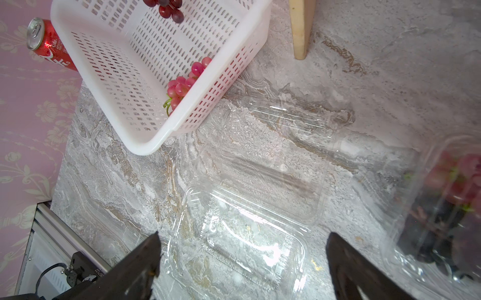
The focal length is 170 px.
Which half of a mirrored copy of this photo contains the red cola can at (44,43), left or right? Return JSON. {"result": "right"}
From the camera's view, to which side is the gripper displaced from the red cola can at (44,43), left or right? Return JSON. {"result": "right"}
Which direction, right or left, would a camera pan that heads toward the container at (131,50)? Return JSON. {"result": "left"}
